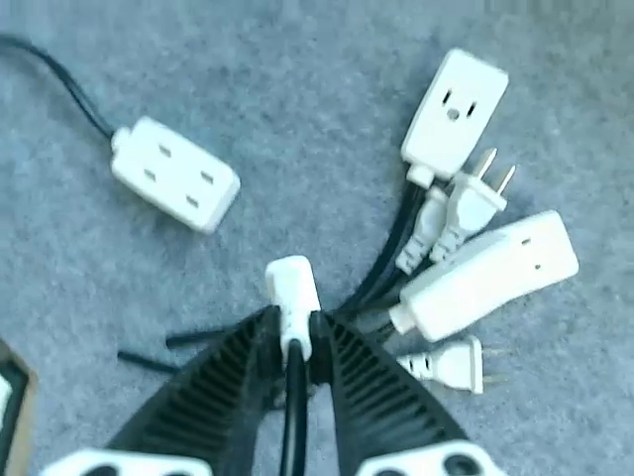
line length the white plug at pixel <291, 292> to the white socket at pixel <173, 174>: 88 millimeters
Distance (the spot at <460, 434>, the spot at <430, 115>): 145 millimeters
the white plug at pixel <291, 292> range from camera: 135 millimeters
